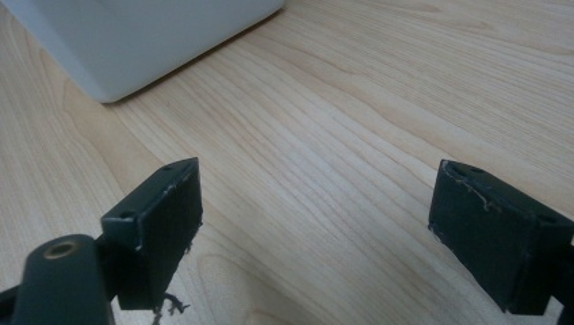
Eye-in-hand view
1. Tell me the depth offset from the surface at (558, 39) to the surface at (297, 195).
About -0.047 m.
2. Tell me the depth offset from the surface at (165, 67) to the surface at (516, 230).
About -0.121 m.
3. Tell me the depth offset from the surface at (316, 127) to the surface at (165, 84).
About 0.033 m.
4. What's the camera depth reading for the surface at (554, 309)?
About 0.082 m.
